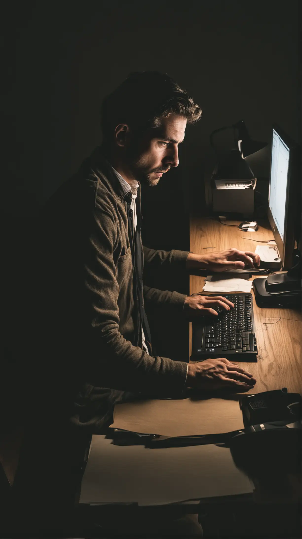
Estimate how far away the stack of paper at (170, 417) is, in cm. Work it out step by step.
Edges: (113, 420), (241, 414)
Physical size ~ 31.8 cm
Size in pixels = sqrt((241 - 113)**2 + (420 - 414)**2) = 128 px
Focal length ~ 450 px
Distance from the camera = focal length * physical size / size in pixels = 450 * 31.8 / 128 = 111.8 cm
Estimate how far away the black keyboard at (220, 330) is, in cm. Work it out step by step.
Edges: (232, 294), (232, 360)
Physical size ~ 20.6 cm
Size in pixels = 360 - 294 = 66 px
Distance from the camera = focal length * physical size / size in pixels = 450 * 20.6 / 66 = 140.5 cm
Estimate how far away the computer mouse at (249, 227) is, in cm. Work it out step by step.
Edges: (238, 227), (258, 226)
Physical size ~ 9.6 cm
Size in pixels = sqrt((258 - 238)**2 + (227 - 226)**2) = 20 px
Distance from the camera = focal length * physical size / size in pixels = 450 * 9.6 / 20 = 216.0 cm
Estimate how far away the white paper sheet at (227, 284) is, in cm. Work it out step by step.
Edges: (202, 287), (252, 287)
Physical size ~ 18.9 cm
Size in pixels = 252 - 202 = 50 px
Distance from the camera = focal length * physical size / size in pixels = 450 * 18.9 / 50 = 170.1 cm
